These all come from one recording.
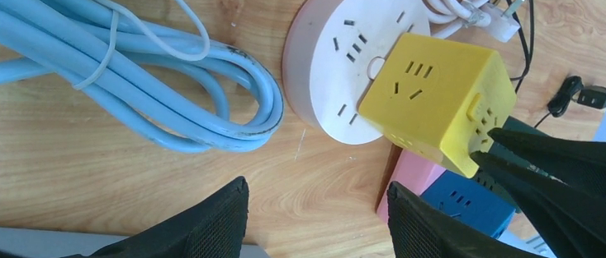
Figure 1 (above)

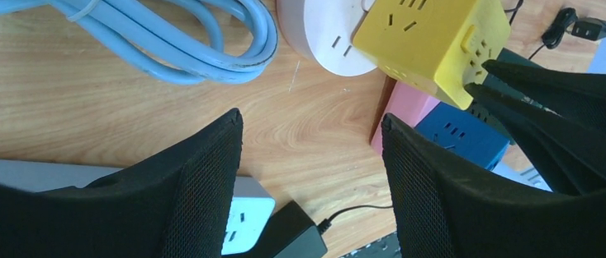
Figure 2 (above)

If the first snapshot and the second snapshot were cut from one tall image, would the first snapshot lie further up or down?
up

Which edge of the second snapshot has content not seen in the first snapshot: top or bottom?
bottom

